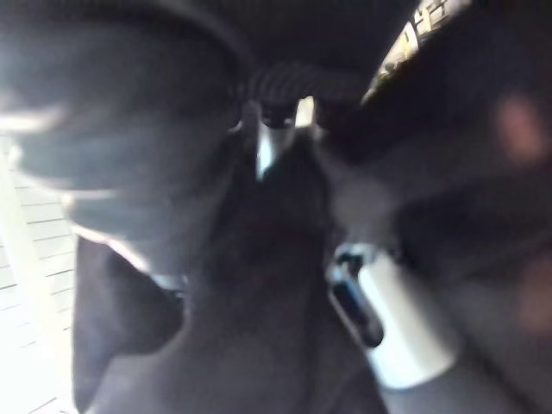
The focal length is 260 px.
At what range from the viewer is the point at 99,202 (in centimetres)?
4.9

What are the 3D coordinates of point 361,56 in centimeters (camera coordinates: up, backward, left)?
(3.2, -5.2, -1.8)

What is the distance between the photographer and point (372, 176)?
0.073 m

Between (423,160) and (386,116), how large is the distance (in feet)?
0.051

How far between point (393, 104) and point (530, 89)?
0.046 meters

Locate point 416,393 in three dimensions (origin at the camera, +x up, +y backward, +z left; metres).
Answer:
(-0.047, -0.069, -0.039)

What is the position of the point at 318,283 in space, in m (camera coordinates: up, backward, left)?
(-0.019, -0.075, -0.014)

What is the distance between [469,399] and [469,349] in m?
0.012

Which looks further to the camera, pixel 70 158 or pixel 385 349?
pixel 385 349

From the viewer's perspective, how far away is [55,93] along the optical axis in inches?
1.33

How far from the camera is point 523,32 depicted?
74mm

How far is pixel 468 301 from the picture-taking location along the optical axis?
0.221ft

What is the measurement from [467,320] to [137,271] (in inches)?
3.64

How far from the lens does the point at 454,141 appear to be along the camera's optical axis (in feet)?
0.219

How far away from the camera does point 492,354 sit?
0.212ft

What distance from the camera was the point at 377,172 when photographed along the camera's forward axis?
0.239 ft

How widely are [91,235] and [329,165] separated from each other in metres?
0.064

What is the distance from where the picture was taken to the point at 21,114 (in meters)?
0.035

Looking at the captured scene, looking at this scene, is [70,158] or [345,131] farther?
[345,131]

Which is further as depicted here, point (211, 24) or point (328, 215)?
point (328, 215)

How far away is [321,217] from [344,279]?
0.064 ft
